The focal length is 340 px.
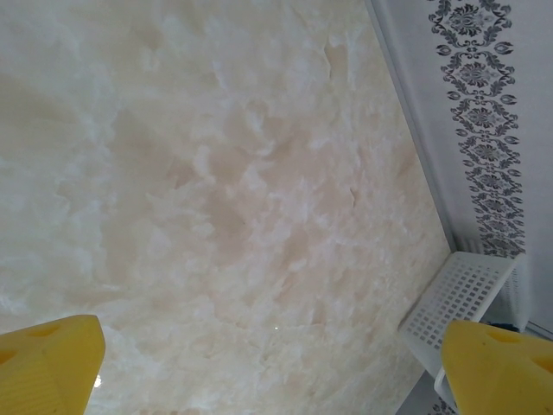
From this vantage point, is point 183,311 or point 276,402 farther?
point 276,402

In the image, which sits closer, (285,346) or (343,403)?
(285,346)

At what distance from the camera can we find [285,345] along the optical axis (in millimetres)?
423

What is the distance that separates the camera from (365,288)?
490mm

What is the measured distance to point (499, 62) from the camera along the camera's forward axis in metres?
0.310

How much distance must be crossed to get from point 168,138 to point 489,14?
11.14 inches

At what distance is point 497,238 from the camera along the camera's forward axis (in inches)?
22.17

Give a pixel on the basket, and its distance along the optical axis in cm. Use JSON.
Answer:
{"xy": [462, 298], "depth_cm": 55.1}

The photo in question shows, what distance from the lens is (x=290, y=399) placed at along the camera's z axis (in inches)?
18.68

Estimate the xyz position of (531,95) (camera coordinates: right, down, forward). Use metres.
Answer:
(0.245, -0.108, 0.315)

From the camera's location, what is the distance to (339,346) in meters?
0.504

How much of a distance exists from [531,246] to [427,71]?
34.6 centimetres

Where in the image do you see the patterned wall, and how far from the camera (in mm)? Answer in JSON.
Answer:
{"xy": [484, 112], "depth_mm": 370}

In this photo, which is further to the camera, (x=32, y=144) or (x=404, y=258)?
(x=404, y=258)

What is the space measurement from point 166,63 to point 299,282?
0.269m

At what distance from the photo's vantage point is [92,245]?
0.244m

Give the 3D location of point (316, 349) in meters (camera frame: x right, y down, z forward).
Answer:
(0.064, 0.193, 0.471)

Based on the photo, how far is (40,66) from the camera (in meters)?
0.192

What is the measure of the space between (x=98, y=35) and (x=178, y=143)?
3.29 inches
